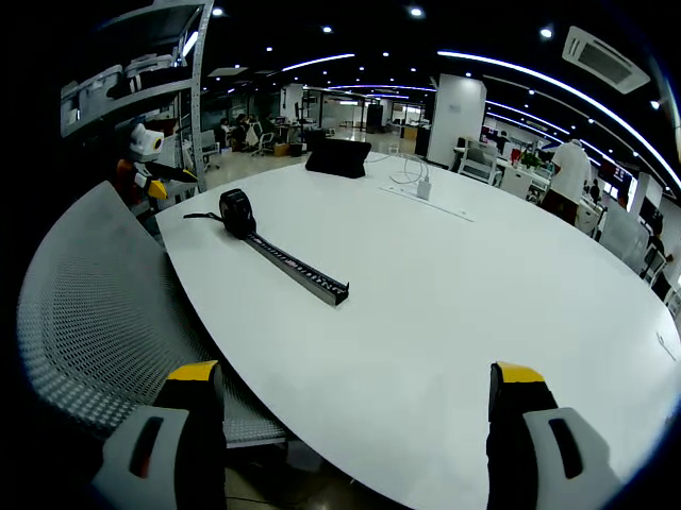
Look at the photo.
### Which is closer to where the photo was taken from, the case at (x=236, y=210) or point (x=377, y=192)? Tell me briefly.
The case at (x=236, y=210) is nearer.

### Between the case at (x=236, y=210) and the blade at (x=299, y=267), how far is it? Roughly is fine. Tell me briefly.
Roughly 172 millimetres in a straight line.

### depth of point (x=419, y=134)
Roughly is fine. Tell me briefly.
I'd say 4674 millimetres.

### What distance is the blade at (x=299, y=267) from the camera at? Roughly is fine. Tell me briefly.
It's about 325 millimetres away.

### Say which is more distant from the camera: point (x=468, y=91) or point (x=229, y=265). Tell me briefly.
Point (x=468, y=91) sits farther back.

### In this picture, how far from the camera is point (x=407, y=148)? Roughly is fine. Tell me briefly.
I'd estimate 4868 millimetres.

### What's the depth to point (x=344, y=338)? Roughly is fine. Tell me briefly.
247 millimetres.

